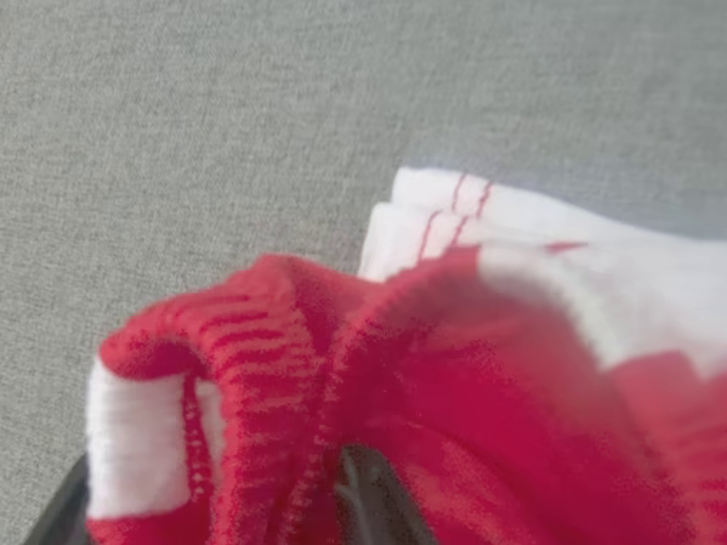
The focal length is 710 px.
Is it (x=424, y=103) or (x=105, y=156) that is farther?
(x=105, y=156)

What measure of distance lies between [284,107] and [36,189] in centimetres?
7.6

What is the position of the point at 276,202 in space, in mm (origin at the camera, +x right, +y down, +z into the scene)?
(-19, -15, 155)

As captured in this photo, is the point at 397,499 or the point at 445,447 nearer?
the point at 397,499

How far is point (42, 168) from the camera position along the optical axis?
18.7 centimetres

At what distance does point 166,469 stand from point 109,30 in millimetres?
146

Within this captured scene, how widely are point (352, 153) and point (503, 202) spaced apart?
3.4cm

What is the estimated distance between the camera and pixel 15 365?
171mm

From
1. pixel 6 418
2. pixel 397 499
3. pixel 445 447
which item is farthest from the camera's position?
pixel 6 418

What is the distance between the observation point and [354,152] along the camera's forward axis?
15.1cm

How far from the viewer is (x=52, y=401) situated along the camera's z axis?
16.3 centimetres

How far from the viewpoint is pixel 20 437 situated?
0.538 ft

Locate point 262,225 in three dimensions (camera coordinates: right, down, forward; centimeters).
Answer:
(-2.2, -1.0, 15.4)

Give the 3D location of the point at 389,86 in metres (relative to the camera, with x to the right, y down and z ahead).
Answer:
(0.005, -0.038, 0.153)

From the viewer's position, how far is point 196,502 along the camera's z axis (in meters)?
0.089

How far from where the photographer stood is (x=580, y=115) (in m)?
0.137

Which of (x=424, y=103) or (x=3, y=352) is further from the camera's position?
(x=3, y=352)

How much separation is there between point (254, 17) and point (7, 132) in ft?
0.272

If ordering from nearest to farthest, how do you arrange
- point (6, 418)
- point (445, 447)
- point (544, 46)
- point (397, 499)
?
point (397, 499) < point (445, 447) < point (544, 46) < point (6, 418)

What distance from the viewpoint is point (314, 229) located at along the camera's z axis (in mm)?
149

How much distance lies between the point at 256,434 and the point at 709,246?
78mm

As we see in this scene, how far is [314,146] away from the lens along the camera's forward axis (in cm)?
15.5

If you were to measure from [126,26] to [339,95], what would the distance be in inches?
2.89
